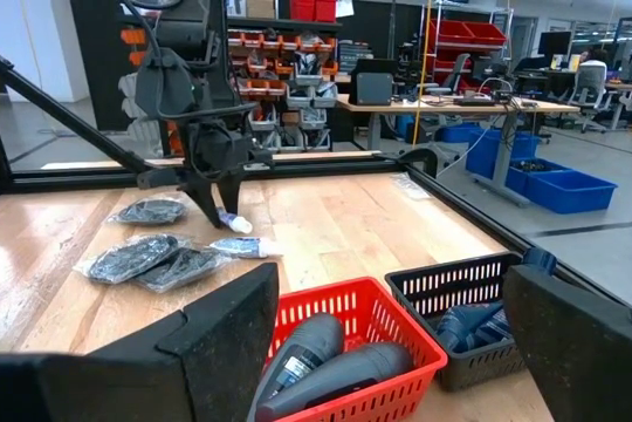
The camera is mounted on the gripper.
Question: gripper cam: up or down to line up with the red basket at column 377, row 321?
Answer: Down.

Question: How far ahead of the fingertips, along the gripper's axis, is the red basket at column 377, row 321? A rough figure will do. Write numbers in words.
Answer: Seventeen centimetres.

